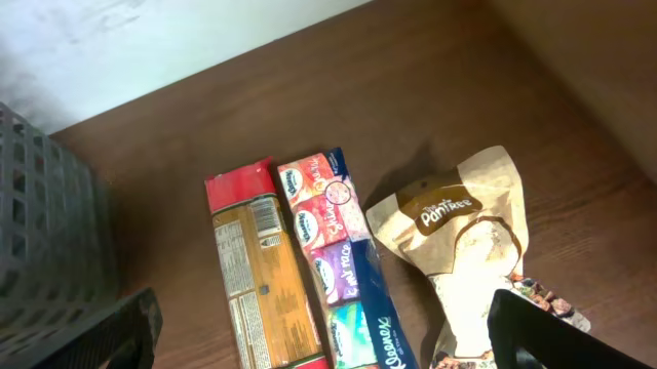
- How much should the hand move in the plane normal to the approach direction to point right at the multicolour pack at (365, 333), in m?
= right 0.034, down 0.163
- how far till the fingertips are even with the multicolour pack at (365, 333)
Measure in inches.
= 5.2
